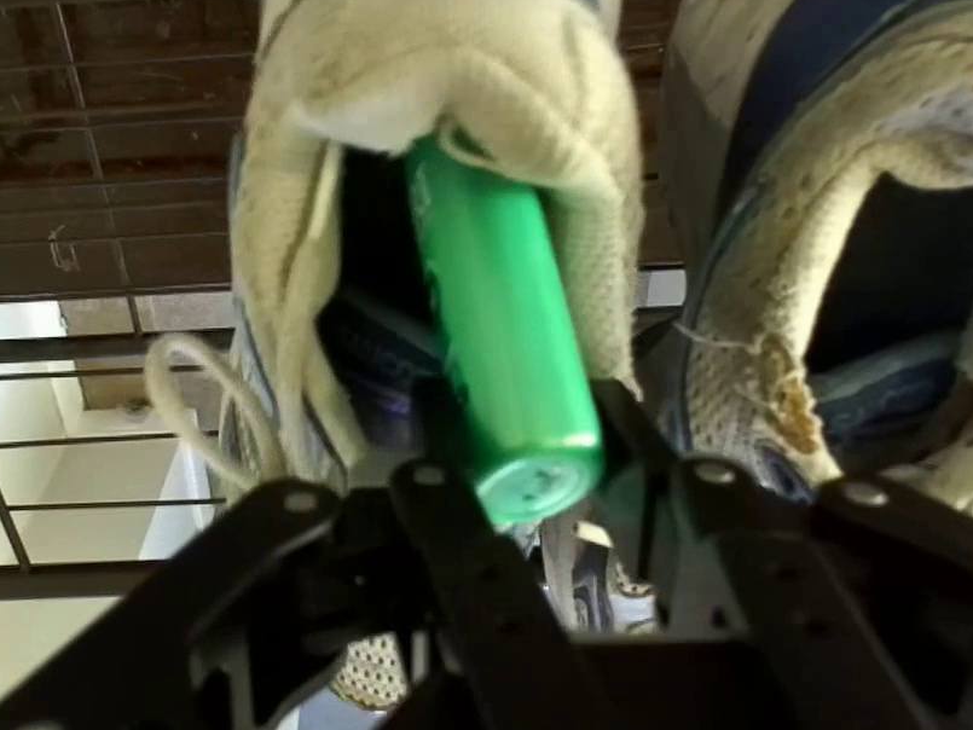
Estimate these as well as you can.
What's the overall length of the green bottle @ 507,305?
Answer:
6.5 centimetres
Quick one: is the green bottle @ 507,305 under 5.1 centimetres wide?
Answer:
yes
